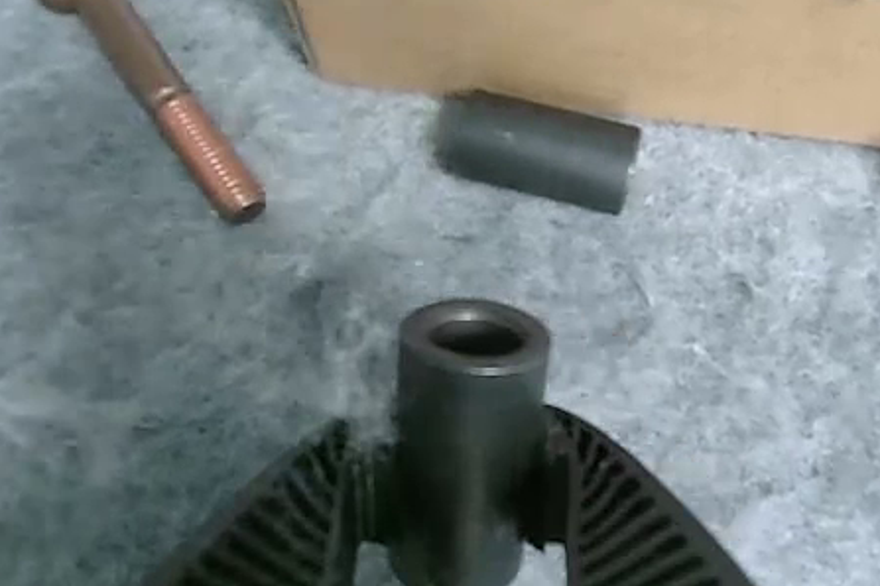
Which has more distance from the camera: the cardboard box or the dark sleeve at pixel [469, 423]?
the cardboard box

Is the breadth of the loose sleeve at pixel [540, 152] smaller than 0.04 m?
yes

